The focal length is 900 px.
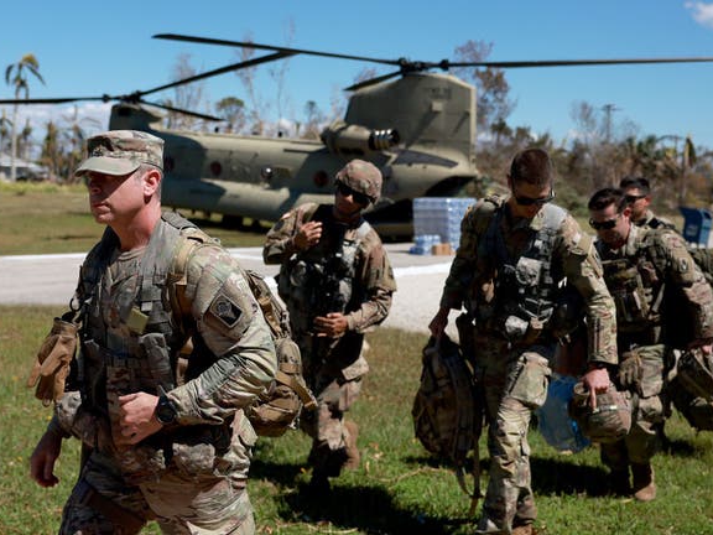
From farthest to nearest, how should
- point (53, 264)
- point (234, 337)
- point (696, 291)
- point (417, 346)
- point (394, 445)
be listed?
1. point (53, 264)
2. point (417, 346)
3. point (394, 445)
4. point (696, 291)
5. point (234, 337)

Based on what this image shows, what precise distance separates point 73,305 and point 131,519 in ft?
2.57

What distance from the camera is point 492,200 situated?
500 cm

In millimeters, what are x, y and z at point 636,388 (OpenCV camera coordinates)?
(1804, 776, 5809)

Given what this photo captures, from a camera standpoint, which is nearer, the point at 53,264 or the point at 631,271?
the point at 631,271

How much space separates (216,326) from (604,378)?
256 cm

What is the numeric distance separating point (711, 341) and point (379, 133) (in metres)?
15.3

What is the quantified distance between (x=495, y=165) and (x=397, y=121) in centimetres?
2924

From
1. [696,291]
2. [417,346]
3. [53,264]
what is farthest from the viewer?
[53,264]

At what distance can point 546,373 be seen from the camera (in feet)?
15.7

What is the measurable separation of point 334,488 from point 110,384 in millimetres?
3108

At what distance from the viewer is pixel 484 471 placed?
6.29 m

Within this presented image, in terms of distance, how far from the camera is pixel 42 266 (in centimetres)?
1800

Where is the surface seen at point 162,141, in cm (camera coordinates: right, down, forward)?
(-67, -44, 313)

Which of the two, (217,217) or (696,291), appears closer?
(696,291)

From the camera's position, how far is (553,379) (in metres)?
6.64

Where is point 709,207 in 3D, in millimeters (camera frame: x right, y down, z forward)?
(21591, -3668, 55156)

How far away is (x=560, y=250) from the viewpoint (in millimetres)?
4730

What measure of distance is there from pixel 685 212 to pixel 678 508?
53.1ft

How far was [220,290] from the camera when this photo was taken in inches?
112

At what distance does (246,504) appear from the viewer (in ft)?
10.5

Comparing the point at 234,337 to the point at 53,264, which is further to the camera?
the point at 53,264

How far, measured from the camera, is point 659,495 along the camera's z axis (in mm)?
5922
